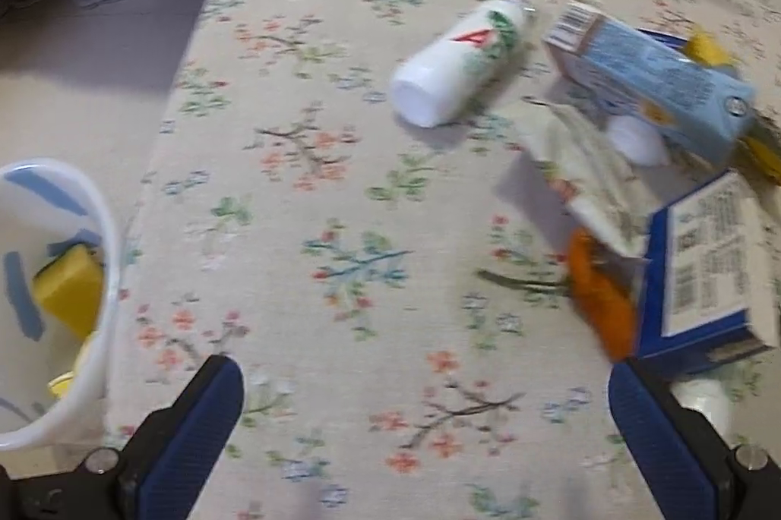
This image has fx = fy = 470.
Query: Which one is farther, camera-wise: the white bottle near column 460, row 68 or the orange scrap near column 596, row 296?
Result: The white bottle is the more distant one.
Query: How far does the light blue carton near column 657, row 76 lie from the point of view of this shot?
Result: The light blue carton near column 657, row 76 sits about 20.4cm away.
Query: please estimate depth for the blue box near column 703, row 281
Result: Around 16.5cm.
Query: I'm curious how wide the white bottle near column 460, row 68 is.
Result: My estimate is 3.8cm.
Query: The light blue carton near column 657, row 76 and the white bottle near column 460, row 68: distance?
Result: My estimate is 10.1cm.
